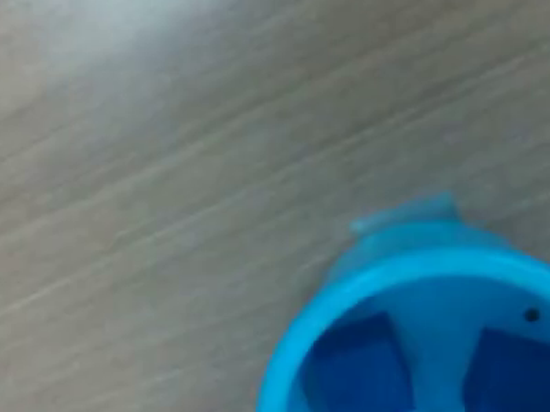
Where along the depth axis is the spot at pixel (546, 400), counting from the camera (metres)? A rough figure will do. about 0.25 m
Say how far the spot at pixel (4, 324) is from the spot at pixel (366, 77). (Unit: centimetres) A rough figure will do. about 15 cm
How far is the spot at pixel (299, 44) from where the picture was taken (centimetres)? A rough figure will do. about 26 cm
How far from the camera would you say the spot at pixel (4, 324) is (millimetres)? about 294 mm
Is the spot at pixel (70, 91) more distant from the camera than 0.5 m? nope
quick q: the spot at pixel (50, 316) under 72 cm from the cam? yep
